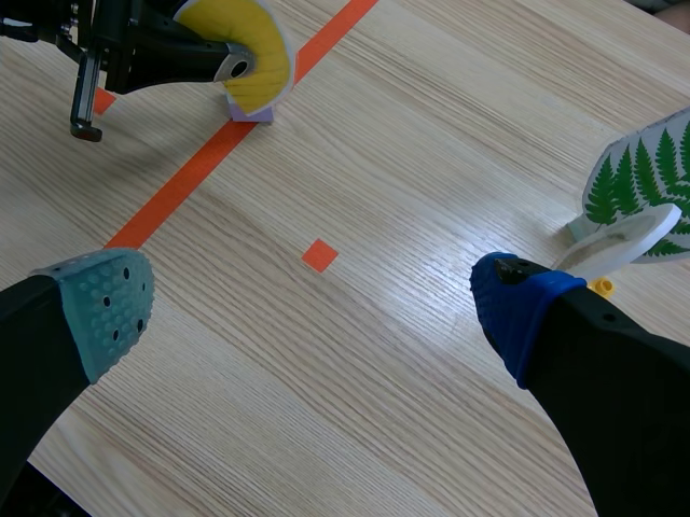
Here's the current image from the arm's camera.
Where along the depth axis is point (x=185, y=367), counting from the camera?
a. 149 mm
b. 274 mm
b.
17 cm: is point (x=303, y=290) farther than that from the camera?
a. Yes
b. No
a.
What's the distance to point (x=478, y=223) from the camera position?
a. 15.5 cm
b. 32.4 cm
b.
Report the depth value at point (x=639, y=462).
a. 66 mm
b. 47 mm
a.
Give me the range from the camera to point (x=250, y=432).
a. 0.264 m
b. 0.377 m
a.
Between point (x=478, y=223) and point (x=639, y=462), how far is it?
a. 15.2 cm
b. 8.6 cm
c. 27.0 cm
c.
